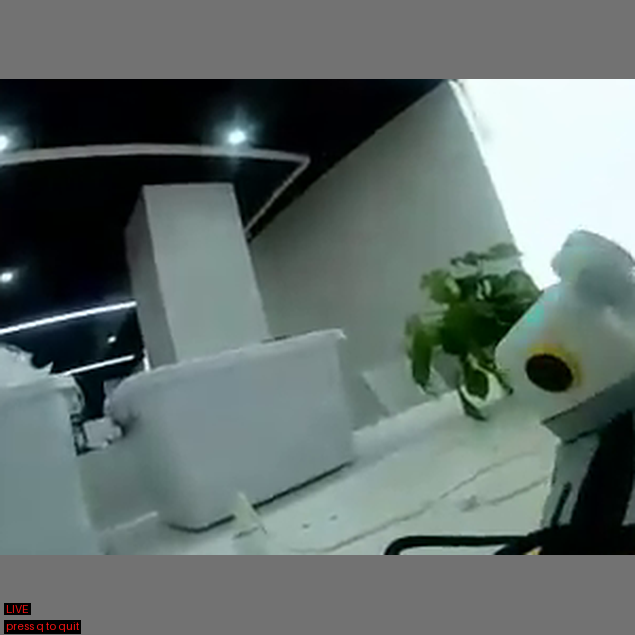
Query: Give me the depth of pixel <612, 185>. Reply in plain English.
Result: 6ft or so.
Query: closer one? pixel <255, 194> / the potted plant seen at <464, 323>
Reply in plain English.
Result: Looks like the potted plant seen at <464, 323>.
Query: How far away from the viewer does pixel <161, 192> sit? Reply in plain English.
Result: It's 10ft away.
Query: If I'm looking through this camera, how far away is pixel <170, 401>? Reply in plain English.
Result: Roughly 2ft.
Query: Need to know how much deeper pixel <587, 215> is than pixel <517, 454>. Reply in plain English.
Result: That's about 5ft.
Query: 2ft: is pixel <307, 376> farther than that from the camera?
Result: yes
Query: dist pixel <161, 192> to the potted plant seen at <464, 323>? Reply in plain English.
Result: approx 9ft
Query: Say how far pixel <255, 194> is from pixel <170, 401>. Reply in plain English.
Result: 12ft or so.
